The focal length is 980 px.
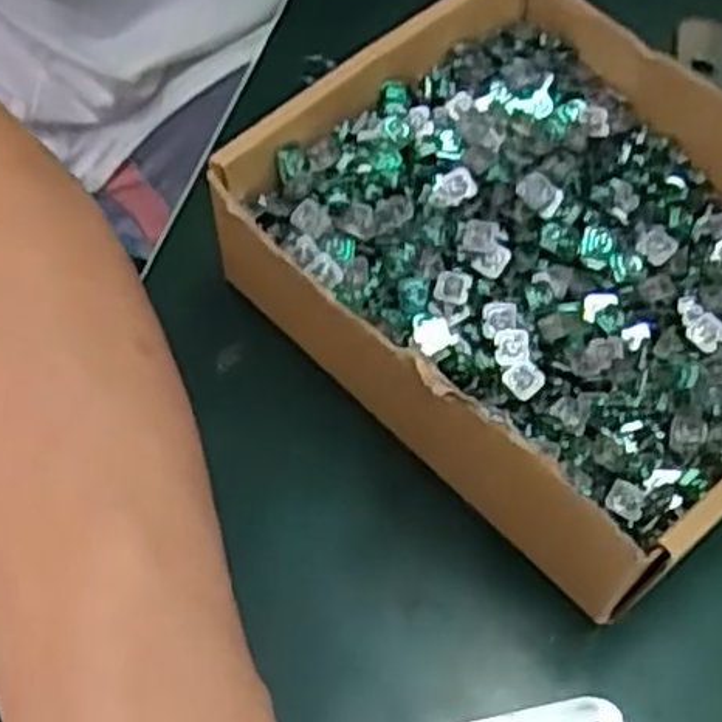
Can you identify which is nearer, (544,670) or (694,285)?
(544,670)

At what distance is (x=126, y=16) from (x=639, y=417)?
438 millimetres

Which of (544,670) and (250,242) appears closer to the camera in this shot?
(544,670)

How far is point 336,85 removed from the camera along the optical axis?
30.2cm

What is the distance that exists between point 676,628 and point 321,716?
0.100 m

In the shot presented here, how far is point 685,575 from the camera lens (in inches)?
10.63

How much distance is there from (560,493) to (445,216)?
0.356 feet

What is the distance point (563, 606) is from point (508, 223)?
0.117 metres

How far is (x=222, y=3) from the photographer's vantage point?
0.604 meters

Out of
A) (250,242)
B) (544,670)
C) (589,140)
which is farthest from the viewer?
(589,140)

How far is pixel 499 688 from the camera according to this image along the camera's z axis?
25.0cm

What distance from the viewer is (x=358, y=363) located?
271 millimetres

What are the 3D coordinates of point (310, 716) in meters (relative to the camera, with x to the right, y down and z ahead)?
(-0.013, 0.095, 0.253)

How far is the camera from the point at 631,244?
309 millimetres

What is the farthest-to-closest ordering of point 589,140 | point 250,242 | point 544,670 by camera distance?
point 589,140, point 250,242, point 544,670

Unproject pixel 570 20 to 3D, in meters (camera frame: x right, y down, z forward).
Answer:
(0.068, -0.108, 0.332)

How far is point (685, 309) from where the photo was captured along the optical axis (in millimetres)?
295

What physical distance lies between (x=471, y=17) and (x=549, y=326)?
107 millimetres

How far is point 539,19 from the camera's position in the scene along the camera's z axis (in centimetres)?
34.1

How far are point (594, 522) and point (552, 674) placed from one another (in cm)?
5.3

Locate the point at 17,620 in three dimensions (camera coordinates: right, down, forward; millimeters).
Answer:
(-75, 57, 210)

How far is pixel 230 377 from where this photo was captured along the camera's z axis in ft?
0.999
